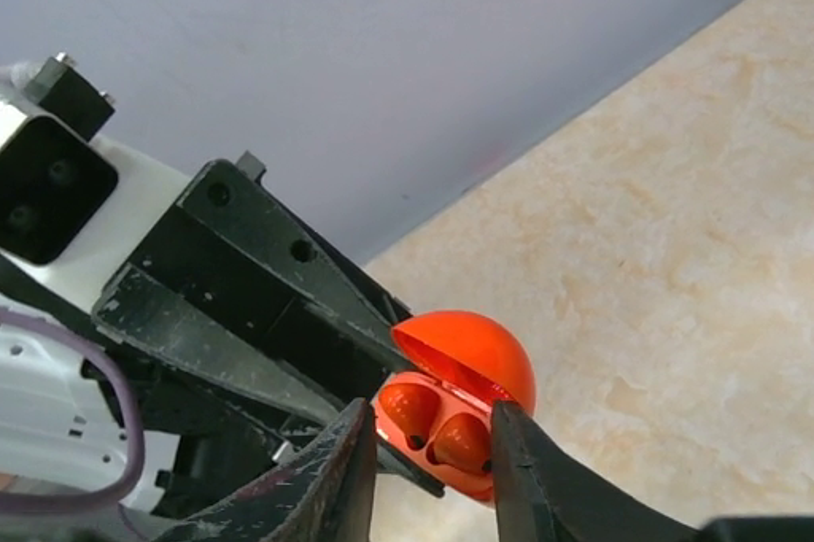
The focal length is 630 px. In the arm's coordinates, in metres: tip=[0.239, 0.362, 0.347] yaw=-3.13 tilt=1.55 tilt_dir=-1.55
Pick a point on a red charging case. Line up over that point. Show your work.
Red charging case: pixel (431, 409)
Where the gripper would land: (452, 426)
Gap right in the picture ~ -0.006 m
Gap up in the picture ~ 0.007 m
Picture right, in the arm's axes = (cos(yaw), sin(yaw)) = (cos(-3.13), sin(-3.13)) = (-1.000, -0.012)
Picture up, in the arm's axes = (-sin(yaw), cos(yaw)) = (0.012, -1.000)
Move = gap right * picture right + gap up * picture up = -0.006 * (-1.000, -0.012) + 0.007 * (0.012, -1.000) = (0.006, -0.007) m
Target = tip + move = (0.239, 0.362) + (0.006, -0.007) = (0.245, 0.355) m
Distance to move = sqrt(0.006**2 + (-0.007)**2) = 0.009 m
Lined up to begin with (within 0.02 m)? 0.009 < 0.02, so yes
